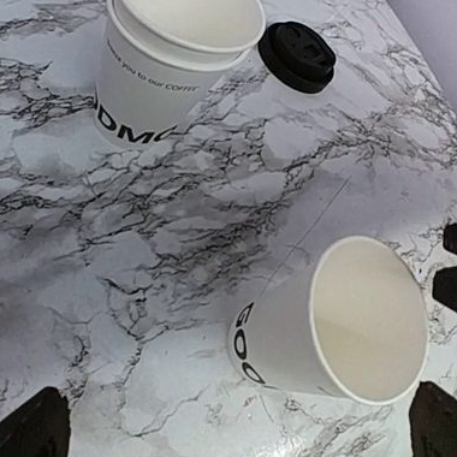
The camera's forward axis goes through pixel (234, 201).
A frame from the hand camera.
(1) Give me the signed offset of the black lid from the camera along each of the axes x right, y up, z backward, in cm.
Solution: (6.1, 14.7, -38.6)
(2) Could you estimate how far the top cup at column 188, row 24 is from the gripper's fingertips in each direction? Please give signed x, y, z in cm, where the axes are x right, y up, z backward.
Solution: (-3.0, 16.4, -14.5)
